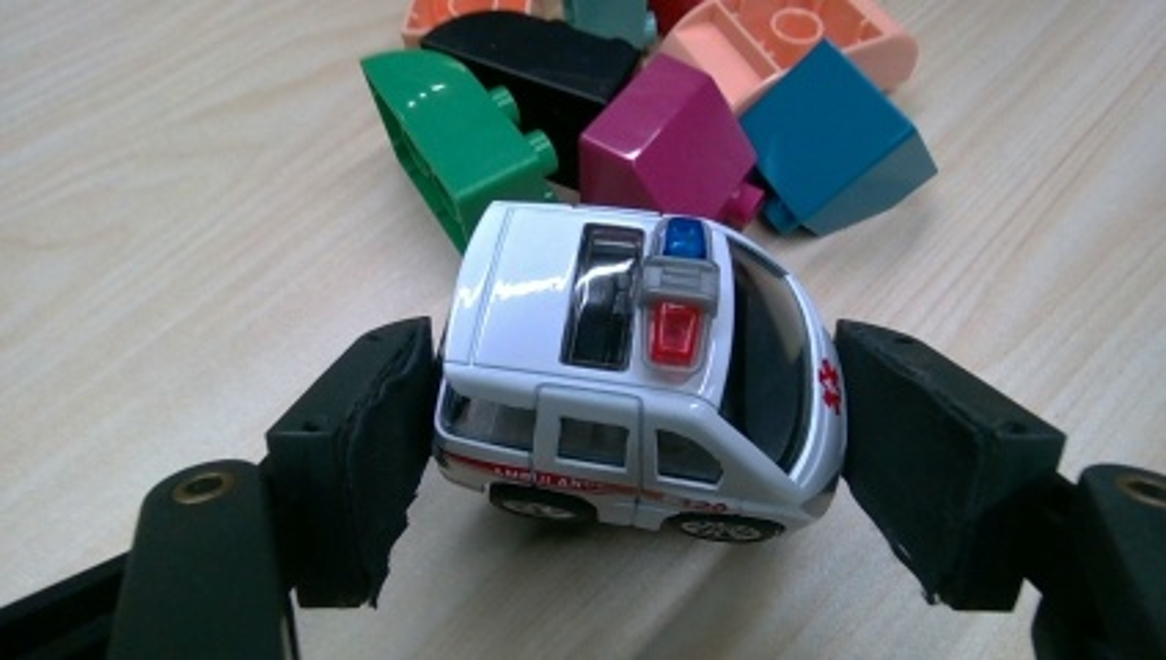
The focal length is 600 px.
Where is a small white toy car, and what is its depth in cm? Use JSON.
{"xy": [642, 408], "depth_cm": 7.1}
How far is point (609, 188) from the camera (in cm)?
12.7
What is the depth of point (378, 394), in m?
0.074
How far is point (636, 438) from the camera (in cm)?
7.3
